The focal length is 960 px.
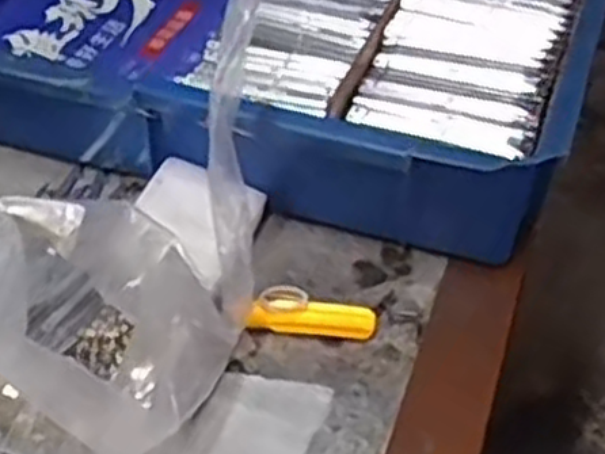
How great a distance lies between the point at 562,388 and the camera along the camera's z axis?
129.0cm

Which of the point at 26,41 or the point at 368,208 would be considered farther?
the point at 26,41

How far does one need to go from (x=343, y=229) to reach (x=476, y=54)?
0.124 metres

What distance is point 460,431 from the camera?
0.421 meters

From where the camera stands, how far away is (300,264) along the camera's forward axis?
512 millimetres

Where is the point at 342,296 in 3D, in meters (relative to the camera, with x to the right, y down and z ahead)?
(0.020, 0.035, 0.494)

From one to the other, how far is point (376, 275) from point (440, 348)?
59mm

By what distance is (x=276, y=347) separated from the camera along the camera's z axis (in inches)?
18.35

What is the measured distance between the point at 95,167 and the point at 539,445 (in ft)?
2.534

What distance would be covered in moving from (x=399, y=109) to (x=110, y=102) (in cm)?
15.3

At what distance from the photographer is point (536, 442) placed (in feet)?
3.789

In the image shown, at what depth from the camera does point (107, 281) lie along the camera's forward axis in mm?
443

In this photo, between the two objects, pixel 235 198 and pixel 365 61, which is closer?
pixel 235 198

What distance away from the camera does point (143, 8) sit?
26.99 inches

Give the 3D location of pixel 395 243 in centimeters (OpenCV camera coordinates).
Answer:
(5.0, 0.9, 51.7)

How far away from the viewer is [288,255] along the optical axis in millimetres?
519

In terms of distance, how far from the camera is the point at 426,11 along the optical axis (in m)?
0.563

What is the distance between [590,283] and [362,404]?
37.66 inches

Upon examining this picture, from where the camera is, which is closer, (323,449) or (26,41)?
(323,449)

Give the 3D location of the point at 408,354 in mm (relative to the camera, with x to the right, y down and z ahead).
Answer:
(51, 61, 465)

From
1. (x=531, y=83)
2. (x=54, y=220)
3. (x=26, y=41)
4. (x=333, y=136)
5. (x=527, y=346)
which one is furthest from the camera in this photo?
(x=527, y=346)

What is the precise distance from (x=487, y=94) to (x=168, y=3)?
0.935 ft

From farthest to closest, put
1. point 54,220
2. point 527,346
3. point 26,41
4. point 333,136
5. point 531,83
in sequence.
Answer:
point 527,346 > point 26,41 > point 531,83 > point 333,136 > point 54,220
